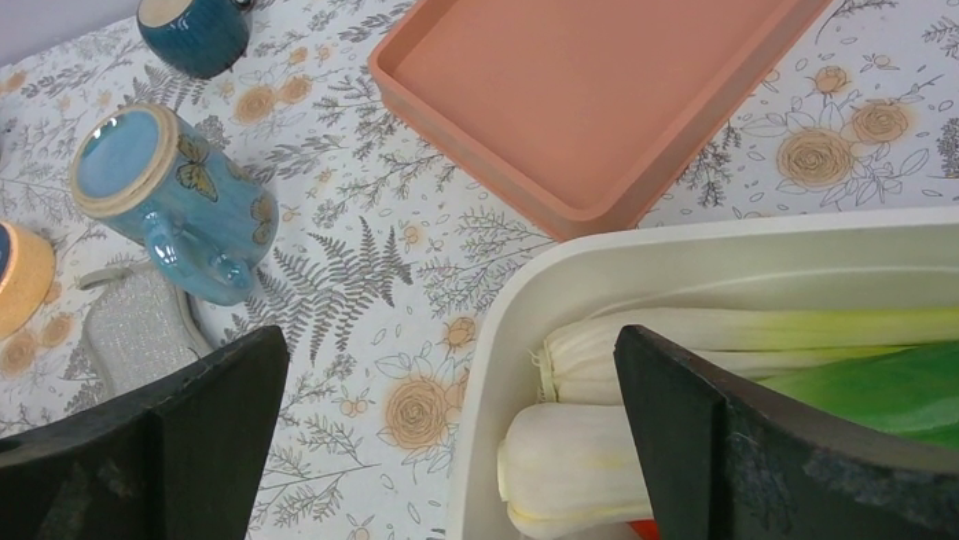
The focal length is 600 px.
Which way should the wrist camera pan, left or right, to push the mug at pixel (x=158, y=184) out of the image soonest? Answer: Right.
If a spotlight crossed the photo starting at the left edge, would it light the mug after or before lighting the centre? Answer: Before.
